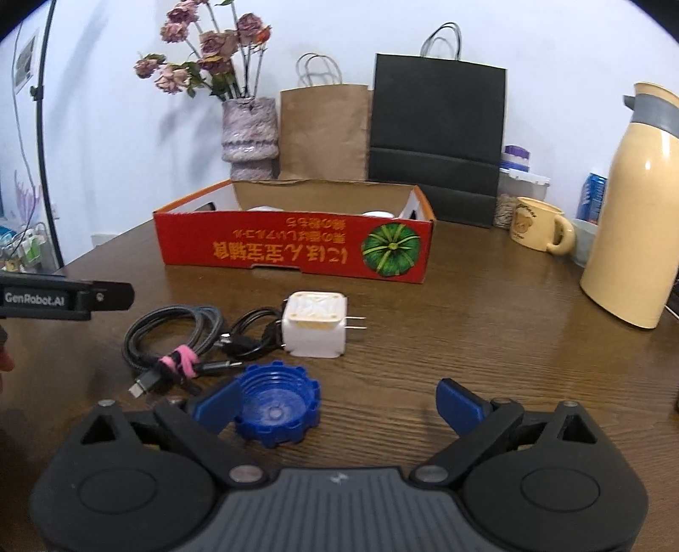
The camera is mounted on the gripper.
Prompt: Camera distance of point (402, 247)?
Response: 311 millimeters

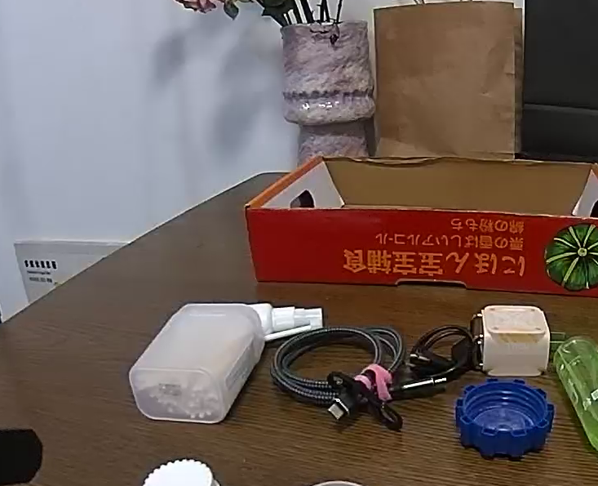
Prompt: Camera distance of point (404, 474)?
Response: 295 millimeters

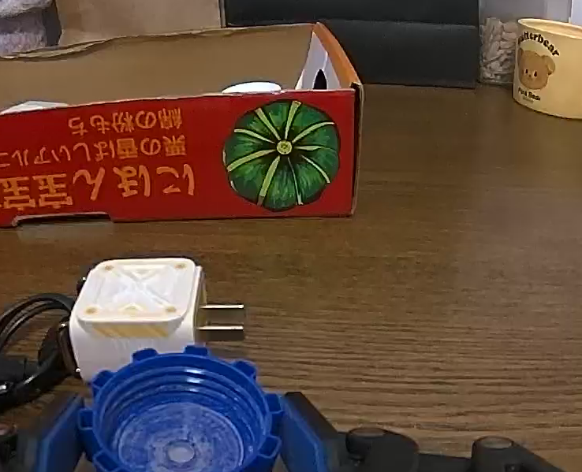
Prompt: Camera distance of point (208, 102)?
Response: 280 millimeters

